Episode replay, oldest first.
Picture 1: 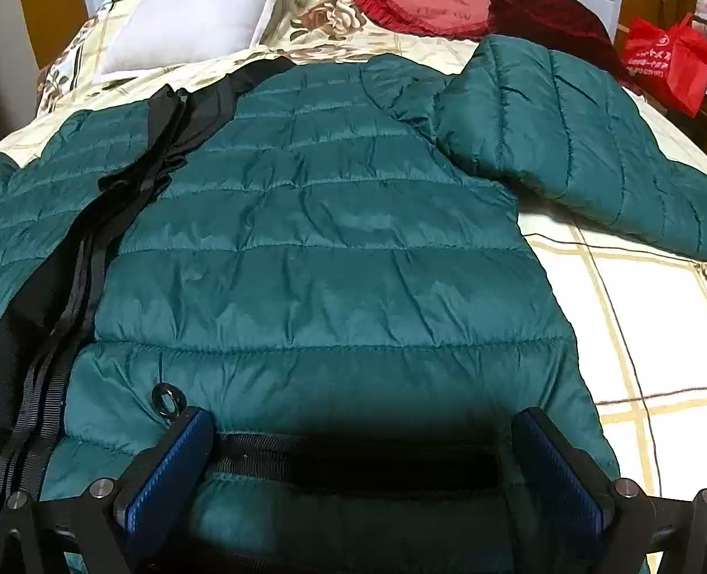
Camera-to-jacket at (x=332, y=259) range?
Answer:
around 5.6 inches
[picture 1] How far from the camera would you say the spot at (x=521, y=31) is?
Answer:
around 26.8 inches
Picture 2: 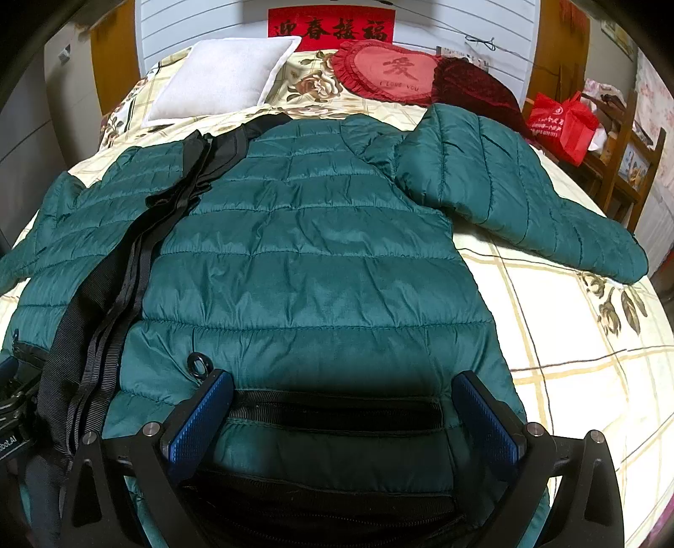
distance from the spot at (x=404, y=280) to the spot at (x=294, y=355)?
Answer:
around 2.7 inches
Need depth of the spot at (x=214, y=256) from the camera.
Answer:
around 5.6 inches
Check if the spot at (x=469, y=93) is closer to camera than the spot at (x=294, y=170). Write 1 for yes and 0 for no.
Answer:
0
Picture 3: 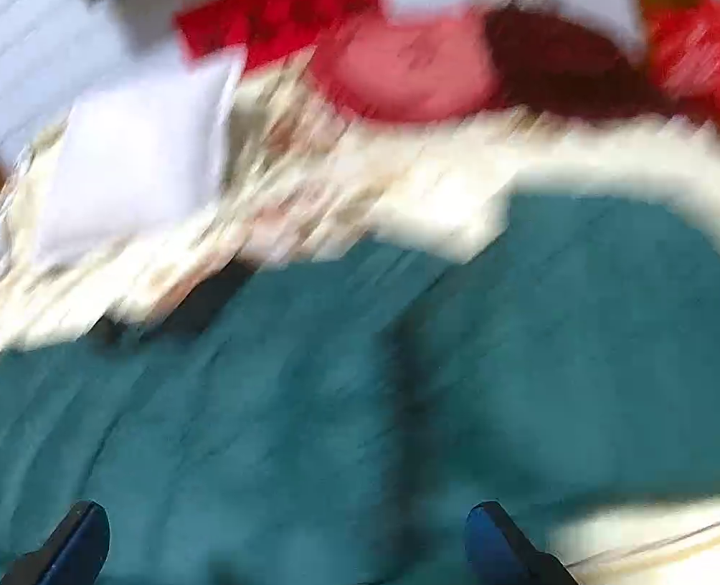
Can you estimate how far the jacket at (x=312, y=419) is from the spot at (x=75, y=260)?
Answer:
around 27.2 inches
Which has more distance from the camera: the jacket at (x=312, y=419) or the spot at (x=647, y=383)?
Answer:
the jacket at (x=312, y=419)
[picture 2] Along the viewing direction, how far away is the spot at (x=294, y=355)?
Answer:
around 4.3 inches
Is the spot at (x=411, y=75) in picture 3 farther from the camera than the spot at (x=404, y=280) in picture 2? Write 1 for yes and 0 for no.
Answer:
1
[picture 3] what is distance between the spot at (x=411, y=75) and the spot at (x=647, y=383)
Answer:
around 33.5 inches
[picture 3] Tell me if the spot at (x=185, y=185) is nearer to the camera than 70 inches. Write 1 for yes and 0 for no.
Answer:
1
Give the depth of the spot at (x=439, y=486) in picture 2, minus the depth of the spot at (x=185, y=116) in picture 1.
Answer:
-6.7 inches
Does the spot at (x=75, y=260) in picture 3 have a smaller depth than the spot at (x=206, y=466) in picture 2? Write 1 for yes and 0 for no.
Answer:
0
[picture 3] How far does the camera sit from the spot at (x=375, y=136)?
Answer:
around 34.9 inches
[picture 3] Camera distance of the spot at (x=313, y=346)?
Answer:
around 10.0 inches
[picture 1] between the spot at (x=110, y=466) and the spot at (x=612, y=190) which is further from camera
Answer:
the spot at (x=612, y=190)
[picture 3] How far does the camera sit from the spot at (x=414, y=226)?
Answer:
around 16.2 inches
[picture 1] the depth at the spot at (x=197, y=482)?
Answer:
around 3.4 inches
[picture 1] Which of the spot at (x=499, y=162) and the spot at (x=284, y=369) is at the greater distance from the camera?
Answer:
the spot at (x=499, y=162)
